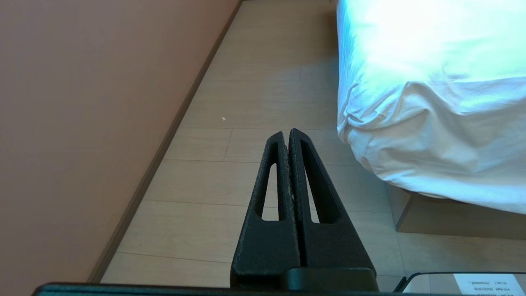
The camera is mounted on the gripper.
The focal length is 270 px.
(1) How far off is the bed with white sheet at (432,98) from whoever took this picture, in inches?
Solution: About 16.8 inches
